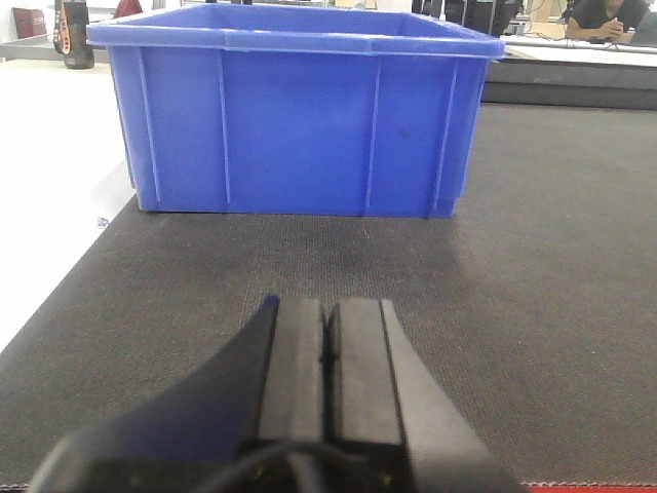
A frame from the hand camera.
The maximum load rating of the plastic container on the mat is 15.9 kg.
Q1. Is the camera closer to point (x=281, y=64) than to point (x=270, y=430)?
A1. nope

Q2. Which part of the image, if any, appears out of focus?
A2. The gripper at the bottom of the image appears blurred.

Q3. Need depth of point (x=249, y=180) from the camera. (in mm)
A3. about 483 millimeters

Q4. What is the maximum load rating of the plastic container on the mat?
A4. The maximum load rating of the container is 15.9 kg.

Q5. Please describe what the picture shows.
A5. A gripper extends over a dark grey mat towards a blue plastic bin, with a person partly visible in the background at the upper right.

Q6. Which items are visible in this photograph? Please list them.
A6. Blue bin, dark mat, gripper fingers, partly visible person

